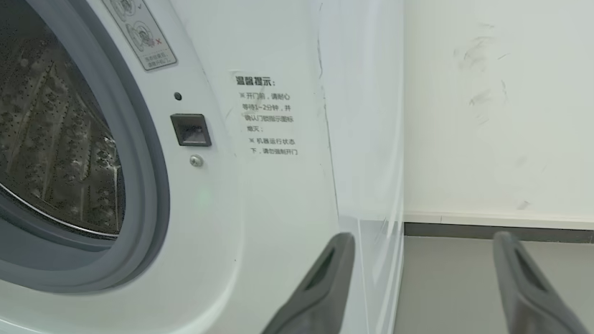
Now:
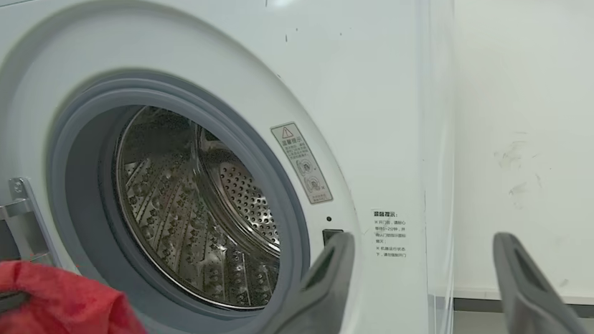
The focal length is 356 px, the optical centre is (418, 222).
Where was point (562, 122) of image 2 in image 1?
[534, 13]
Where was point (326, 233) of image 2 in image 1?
[177, 120]
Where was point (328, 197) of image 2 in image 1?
[170, 58]
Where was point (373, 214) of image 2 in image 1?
[235, 81]
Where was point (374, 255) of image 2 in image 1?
[248, 152]
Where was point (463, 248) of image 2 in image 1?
[415, 167]
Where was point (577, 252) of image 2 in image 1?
[539, 172]
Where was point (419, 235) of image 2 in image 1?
[313, 120]
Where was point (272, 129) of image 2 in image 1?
out of view
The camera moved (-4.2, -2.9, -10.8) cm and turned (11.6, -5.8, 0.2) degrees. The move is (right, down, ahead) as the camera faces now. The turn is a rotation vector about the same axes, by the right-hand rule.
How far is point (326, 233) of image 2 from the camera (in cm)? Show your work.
In image 1: (177, 120)
Lens distortion: small
With the camera's turn undone = (177, 120) rotated by (-11.6, 5.8, -0.2) degrees = (233, 199)
Shift in x = 233 - 326 = -93 px
Pixels from centre = 233 - 418 = -185 px
Depth = (focal length * move right - pixels from centre * move ahead) / shift = (356 * (-4.2) - (-185) * (-10.8)) / (-93) = (-1495.2 - 1998) / (-93) = -3493.2 / (-93) = 37.6 cm
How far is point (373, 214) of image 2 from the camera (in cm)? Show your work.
In image 1: (235, 81)
Lens distortion: small
With the camera's turn undone = (235, 81) rotated by (-11.6, 5.8, -0.2) degrees = (287, 164)
Shift in x = 287 - 373 = -86 px
Pixels from centre = 287 - 418 = -131 px
Depth = (focal length * move right - pixels from centre * move ahead) / shift = (356 * (-4.2) - (-131) * (-10.8)) / (-86) = (-1495.2 - 1414.8) / (-86) = -2910 / (-86) = 33.8 cm
